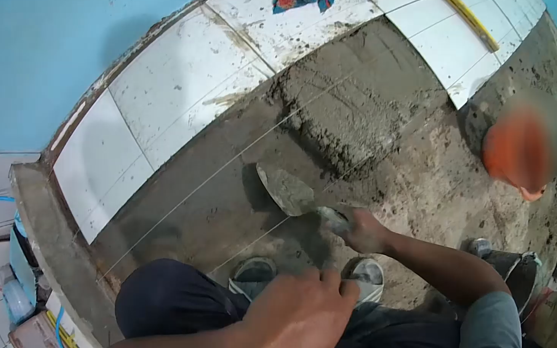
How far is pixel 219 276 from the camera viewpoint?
59.3 centimetres

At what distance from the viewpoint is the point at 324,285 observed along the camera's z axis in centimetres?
20.0

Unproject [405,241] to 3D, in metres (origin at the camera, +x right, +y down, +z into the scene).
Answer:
(0.225, 0.114, 0.358)

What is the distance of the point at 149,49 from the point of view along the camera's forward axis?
556 millimetres

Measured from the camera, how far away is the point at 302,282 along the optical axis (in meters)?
0.200

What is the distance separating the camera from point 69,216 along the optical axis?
60.5 centimetres

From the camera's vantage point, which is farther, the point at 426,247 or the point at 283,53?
the point at 283,53

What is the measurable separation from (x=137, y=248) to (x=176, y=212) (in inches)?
7.82

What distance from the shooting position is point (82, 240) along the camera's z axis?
61.9cm

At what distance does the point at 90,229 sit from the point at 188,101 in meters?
0.521

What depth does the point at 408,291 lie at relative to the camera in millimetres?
579

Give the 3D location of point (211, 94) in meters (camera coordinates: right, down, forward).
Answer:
(-0.163, -0.199, 0.545)

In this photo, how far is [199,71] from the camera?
54.9 centimetres

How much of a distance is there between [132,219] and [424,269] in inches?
28.66

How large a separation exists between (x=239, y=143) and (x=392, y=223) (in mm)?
460

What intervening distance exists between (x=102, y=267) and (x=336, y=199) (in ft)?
2.688

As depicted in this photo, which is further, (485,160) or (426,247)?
(485,160)

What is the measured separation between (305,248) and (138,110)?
0.594 metres

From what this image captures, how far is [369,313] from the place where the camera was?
0.458 meters

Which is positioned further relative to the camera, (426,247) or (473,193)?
(473,193)

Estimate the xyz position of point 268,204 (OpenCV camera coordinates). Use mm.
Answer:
(-26, 79, 601)
